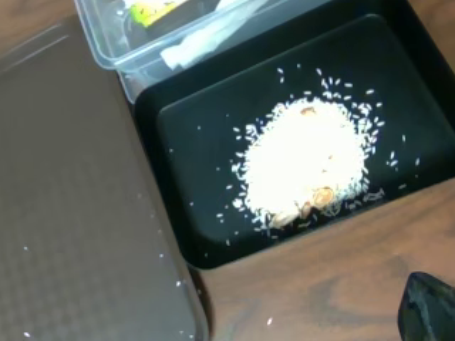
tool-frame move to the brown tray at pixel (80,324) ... Left by 88 mm, then down by 287 mm, then forward by 272 mm
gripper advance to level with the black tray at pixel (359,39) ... 376 mm
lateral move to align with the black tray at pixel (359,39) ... Right by 184 mm
